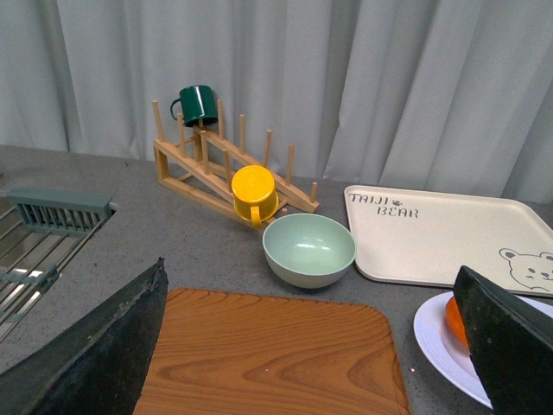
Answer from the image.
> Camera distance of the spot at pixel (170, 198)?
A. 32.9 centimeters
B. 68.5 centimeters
B
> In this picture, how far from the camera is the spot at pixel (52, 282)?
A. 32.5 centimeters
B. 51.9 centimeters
B
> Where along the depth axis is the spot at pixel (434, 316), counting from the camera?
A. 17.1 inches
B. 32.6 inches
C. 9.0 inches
A
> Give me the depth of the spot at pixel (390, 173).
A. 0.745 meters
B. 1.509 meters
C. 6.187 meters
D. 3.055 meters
A
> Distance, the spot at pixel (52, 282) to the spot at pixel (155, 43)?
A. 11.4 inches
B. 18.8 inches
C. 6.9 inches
B
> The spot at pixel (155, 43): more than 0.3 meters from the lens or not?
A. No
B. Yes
B
